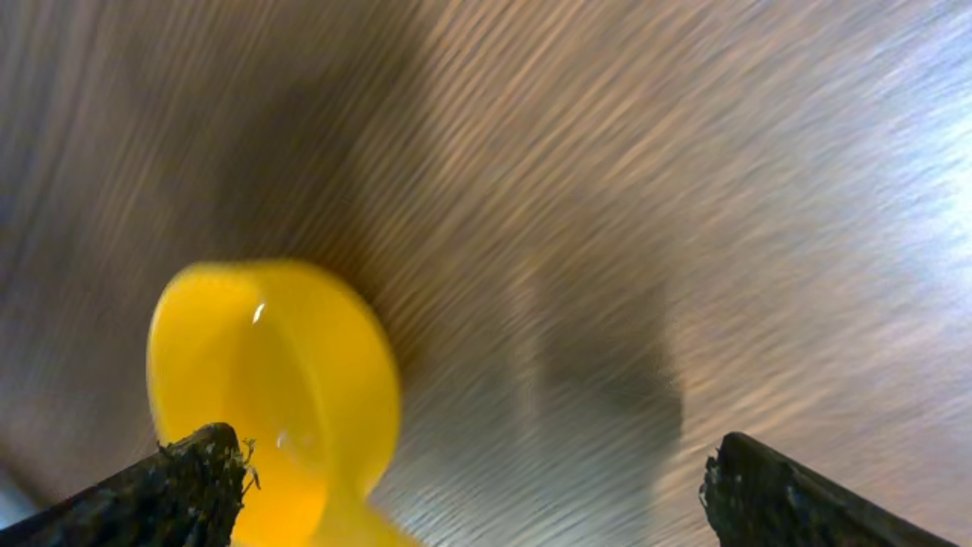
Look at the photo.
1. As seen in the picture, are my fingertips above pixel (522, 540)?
yes
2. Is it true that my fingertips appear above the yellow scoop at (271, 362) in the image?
no
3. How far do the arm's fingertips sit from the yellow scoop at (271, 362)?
74 millimeters
